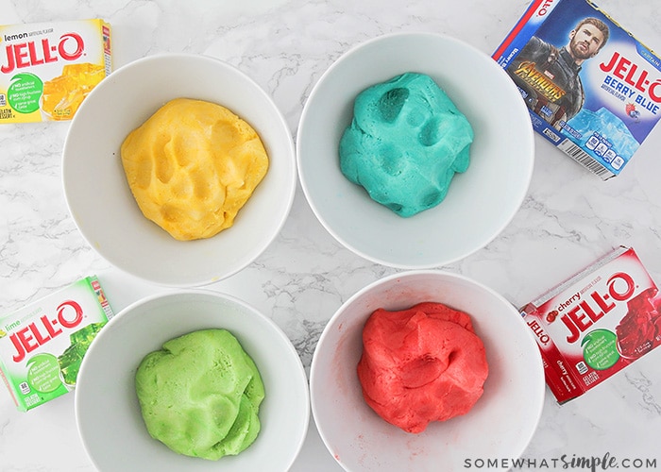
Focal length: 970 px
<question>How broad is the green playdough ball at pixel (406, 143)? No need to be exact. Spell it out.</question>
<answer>Ten centimetres.</answer>
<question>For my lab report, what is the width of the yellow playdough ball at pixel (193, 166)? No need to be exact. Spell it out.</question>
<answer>Nine centimetres.</answer>
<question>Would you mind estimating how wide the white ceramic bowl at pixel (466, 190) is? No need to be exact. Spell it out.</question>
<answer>Sixteen centimetres.</answer>
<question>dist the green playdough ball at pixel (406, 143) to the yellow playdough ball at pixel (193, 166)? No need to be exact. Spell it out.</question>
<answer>Fourteen centimetres.</answer>
